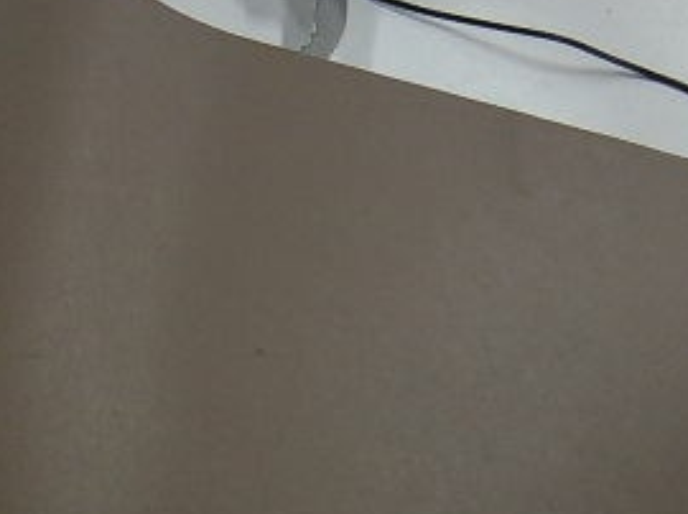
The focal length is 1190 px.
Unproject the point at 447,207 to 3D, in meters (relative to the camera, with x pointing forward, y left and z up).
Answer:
(0.379, -0.032, 0.015)

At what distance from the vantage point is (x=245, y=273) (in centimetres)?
34.0

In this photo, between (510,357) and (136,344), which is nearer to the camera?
(136,344)

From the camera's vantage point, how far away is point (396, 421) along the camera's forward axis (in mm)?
327

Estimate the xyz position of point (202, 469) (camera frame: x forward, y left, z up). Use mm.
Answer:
(300, 36, -55)

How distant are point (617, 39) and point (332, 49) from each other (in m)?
0.173

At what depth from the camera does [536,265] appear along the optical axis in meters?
0.377

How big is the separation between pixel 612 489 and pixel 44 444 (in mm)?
160

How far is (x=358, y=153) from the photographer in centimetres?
38.0

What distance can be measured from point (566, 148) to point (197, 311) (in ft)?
0.498

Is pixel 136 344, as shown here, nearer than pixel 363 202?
Yes

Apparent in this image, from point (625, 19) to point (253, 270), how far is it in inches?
14.45

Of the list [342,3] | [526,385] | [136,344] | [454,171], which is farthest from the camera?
[342,3]

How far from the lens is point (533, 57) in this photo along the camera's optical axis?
0.601 meters

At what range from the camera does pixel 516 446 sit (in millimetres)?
335

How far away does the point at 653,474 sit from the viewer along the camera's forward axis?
34.6cm

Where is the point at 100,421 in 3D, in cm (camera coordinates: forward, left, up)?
(29.8, 6.2, -4.2)

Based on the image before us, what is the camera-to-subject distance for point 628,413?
356 millimetres

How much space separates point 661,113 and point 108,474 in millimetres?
404

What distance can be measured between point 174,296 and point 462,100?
134mm

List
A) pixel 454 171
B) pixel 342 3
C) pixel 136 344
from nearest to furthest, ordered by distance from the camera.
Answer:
1. pixel 136 344
2. pixel 454 171
3. pixel 342 3

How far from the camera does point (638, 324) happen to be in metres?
0.377

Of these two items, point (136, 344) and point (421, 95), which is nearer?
point (136, 344)
